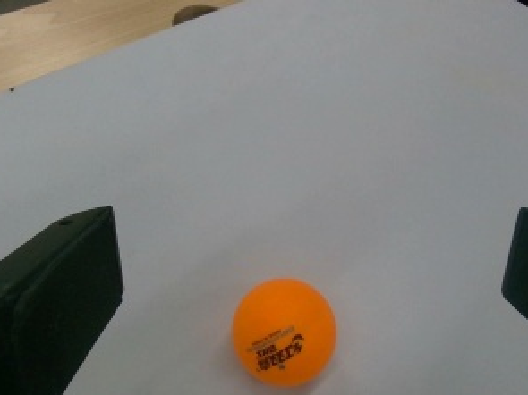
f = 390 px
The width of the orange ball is 0.037 m.
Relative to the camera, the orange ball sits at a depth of 0.133 m.
